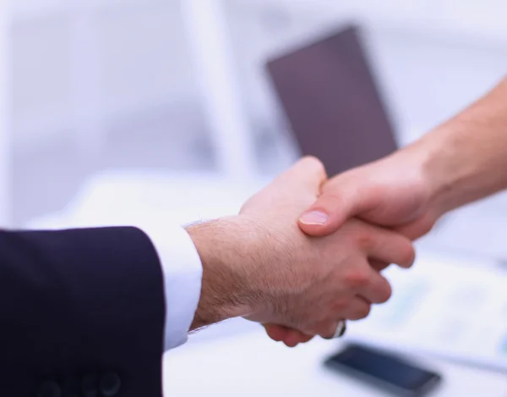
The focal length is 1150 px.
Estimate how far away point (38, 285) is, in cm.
67.5
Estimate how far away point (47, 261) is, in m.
0.680
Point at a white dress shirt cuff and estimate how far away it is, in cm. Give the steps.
Position in the image: (178, 281)
Edge pixels: (175, 227), (182, 344)
Size in pixels = sqrt((182 - 175)**2 + (344 - 227)**2) = 117 px
Real size ~ 7.5 cm
Distance = focal length * real size / size in pixels = 1150 * 7.5 / 117 = 73.7 cm
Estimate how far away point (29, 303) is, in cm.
67.1
